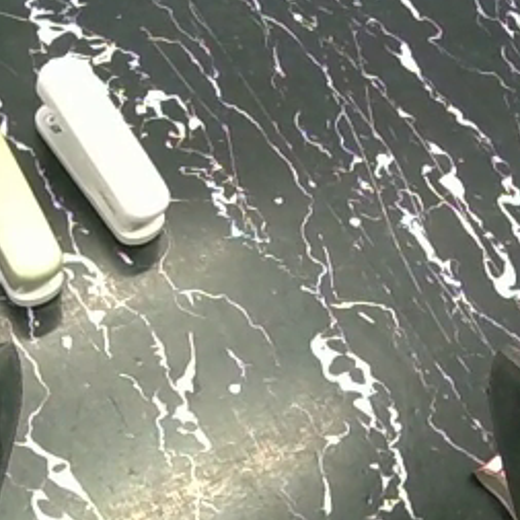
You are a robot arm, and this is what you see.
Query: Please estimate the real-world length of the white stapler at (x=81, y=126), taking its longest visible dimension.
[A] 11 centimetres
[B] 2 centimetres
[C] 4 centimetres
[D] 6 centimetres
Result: [A]
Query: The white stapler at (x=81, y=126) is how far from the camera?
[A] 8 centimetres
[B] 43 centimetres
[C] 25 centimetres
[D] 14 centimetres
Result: [B]
